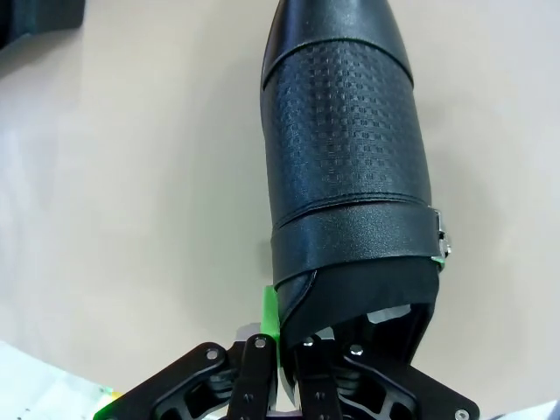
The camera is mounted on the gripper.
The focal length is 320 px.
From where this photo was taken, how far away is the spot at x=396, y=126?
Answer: About 11.2 cm
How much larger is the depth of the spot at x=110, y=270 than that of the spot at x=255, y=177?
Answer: About 4.4 cm
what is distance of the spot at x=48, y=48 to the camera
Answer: About 22.8 cm
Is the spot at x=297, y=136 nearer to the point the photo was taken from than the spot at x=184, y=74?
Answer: Yes
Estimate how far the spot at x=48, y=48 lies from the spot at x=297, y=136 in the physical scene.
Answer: About 30.2 cm
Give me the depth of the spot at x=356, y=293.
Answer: About 10.1 cm
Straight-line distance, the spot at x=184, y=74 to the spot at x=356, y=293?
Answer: About 20.0 cm
